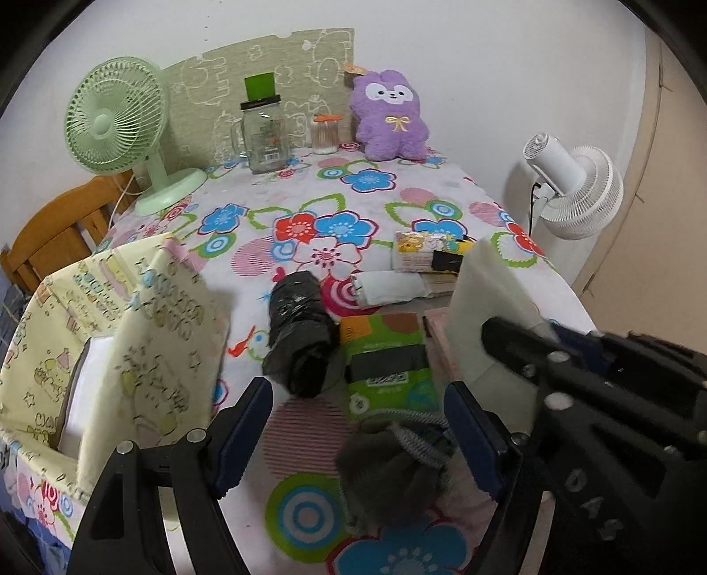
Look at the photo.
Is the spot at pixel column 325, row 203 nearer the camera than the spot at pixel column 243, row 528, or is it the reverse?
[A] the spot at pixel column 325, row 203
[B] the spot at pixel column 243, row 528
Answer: [B] the spot at pixel column 243, row 528
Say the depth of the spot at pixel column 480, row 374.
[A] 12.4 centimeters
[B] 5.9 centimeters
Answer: [A] 12.4 centimeters
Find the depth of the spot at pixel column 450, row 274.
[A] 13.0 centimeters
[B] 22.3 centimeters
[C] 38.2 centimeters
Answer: [B] 22.3 centimeters
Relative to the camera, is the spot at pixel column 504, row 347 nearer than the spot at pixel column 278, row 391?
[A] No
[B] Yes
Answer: [B] Yes
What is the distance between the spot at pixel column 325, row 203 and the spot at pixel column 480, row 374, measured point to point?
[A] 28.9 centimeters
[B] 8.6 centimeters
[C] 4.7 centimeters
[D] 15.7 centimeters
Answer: [A] 28.9 centimeters
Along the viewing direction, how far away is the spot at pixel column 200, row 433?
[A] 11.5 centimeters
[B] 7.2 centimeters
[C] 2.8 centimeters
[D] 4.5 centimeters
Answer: [B] 7.2 centimeters
